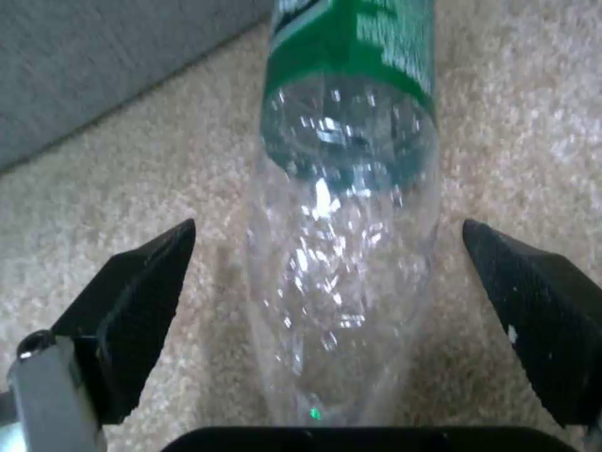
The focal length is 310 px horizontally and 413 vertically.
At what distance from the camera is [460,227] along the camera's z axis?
0.123 m

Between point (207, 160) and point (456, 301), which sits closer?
point (456, 301)

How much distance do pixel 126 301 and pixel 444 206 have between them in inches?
4.59

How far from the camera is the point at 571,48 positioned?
138mm

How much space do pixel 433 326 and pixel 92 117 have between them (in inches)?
7.17

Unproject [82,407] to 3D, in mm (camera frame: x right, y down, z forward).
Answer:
(-43, 27, 60)

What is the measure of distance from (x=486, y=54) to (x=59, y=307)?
21.9 centimetres

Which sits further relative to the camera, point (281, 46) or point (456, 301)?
point (456, 301)

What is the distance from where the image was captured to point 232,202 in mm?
143

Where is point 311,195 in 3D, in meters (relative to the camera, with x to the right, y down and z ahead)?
(0.003, -0.008, 0.099)

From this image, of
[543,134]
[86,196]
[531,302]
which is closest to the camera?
[531,302]

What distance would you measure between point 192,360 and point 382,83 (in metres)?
0.106

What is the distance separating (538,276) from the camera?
82mm

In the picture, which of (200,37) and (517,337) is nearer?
(517,337)

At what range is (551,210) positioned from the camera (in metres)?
0.120

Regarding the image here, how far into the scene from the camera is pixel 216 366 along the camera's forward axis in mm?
123

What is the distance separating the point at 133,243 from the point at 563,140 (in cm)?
19.4

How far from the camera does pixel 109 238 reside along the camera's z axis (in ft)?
0.480

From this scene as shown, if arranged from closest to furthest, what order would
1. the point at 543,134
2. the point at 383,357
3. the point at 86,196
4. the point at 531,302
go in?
the point at 531,302 < the point at 383,357 < the point at 543,134 < the point at 86,196

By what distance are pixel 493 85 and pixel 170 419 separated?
176 mm

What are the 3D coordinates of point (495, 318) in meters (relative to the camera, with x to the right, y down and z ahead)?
(0.073, 0.026, 0.114)

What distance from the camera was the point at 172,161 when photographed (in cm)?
15.4

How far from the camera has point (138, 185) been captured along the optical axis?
0.152 metres
